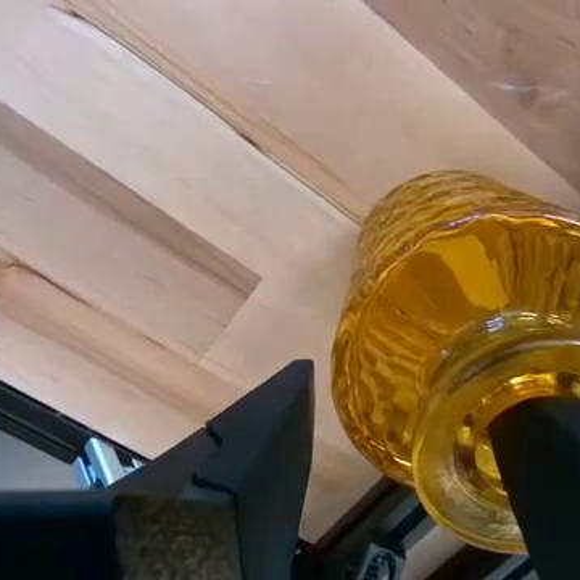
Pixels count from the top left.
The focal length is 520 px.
Find the offset of the amber vase at (479, 306) from the fingertip point, expressed in the gripper frame. Give it in millimetres. Roughly is fine. Format: JSON Positive means left and up and forward.
=> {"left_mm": -11, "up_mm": 19, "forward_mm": -7}
